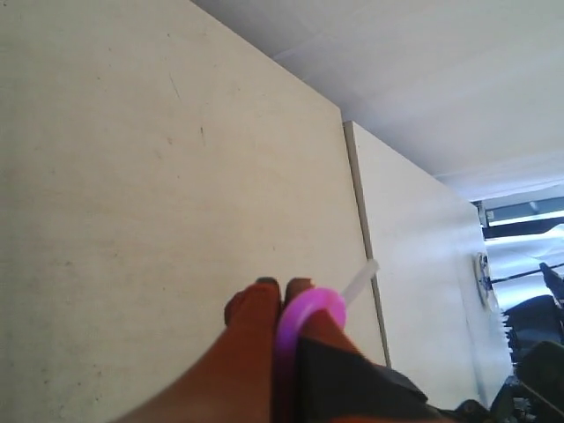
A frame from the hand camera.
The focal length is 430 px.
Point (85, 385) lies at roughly 33.0 centimeters from the camera.
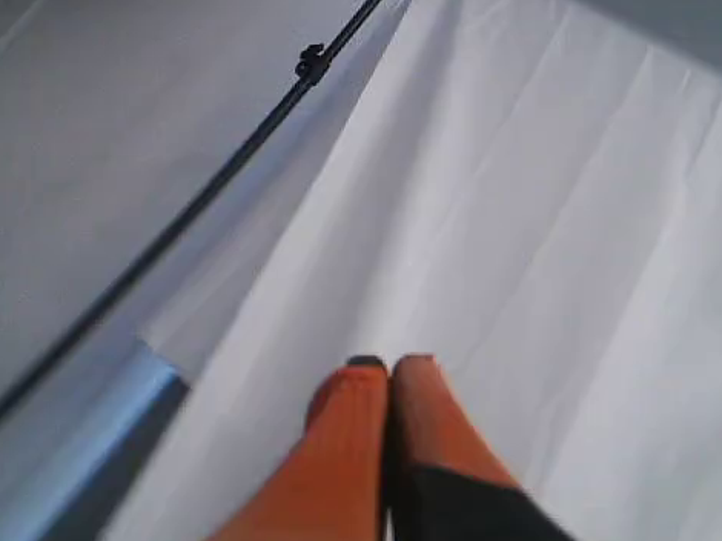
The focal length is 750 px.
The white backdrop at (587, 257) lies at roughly 62.9 centimeters from the camera.
